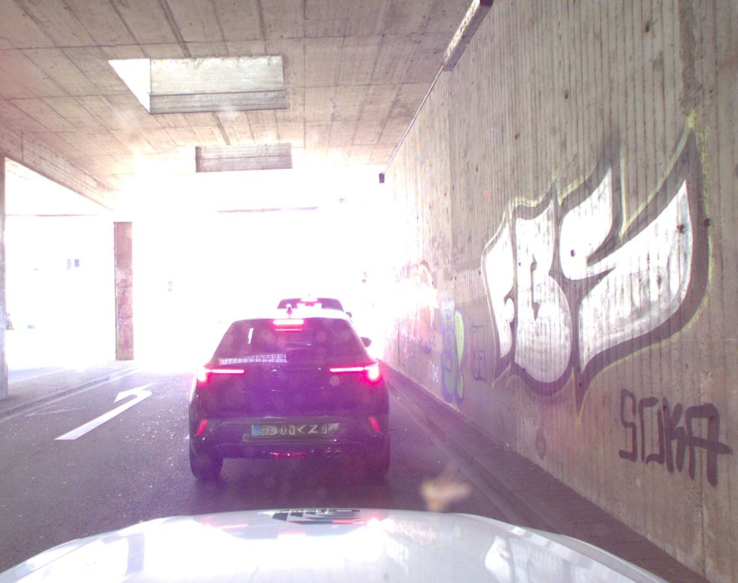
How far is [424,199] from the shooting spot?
30.5 ft

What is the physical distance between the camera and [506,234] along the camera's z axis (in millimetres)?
5680

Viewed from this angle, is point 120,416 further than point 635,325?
Yes

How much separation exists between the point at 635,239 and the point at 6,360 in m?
9.12

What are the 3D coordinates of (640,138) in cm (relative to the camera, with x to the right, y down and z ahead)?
(161, -91, 348)

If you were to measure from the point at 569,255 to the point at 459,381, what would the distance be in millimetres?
3321

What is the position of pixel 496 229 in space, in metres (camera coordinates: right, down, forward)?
(1.33, -0.65, 6.00)

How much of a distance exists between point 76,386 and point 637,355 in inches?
382

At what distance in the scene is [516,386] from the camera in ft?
17.8

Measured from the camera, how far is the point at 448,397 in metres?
7.95

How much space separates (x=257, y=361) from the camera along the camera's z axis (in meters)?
4.41

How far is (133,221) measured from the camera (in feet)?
49.3

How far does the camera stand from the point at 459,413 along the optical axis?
7241mm

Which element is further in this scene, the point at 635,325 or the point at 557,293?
the point at 557,293

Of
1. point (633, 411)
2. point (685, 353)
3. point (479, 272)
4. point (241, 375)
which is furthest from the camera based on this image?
point (479, 272)

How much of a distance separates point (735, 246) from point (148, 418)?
22.6 ft

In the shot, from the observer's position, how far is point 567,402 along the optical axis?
14.5ft

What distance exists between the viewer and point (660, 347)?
3331 millimetres

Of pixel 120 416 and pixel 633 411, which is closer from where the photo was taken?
pixel 633 411

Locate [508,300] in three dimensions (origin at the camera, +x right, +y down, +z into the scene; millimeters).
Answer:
(1372, 99, 5629)

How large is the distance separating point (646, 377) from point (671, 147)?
1.33m

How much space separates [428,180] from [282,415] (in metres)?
5.67

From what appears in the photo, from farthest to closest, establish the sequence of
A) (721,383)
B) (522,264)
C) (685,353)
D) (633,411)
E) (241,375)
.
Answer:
(522,264) > (241,375) > (633,411) > (685,353) > (721,383)
